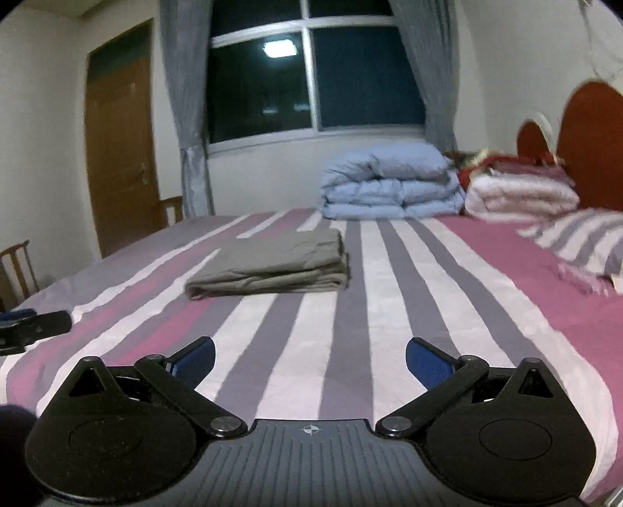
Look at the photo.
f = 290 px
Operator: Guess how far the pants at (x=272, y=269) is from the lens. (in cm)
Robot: Depth: 47.0cm.
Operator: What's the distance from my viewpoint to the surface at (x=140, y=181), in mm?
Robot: Around 1825mm.
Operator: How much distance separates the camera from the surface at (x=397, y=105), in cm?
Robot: It's roughly 167.6cm from the lens.
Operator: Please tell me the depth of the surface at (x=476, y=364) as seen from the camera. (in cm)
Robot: I'd say 7.8cm.
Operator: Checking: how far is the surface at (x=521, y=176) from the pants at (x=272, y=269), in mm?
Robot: Somewhere around 938mm.
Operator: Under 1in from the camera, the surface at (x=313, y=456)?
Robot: No
